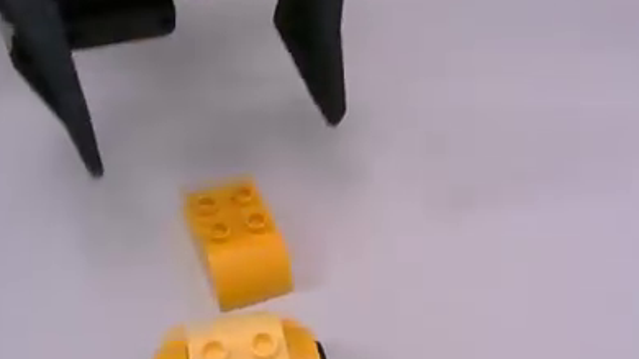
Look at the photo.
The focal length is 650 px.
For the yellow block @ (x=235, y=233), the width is three centimetres.
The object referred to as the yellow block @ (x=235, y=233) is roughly five centimetres long.
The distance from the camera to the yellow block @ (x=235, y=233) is twenty-seven centimetres.
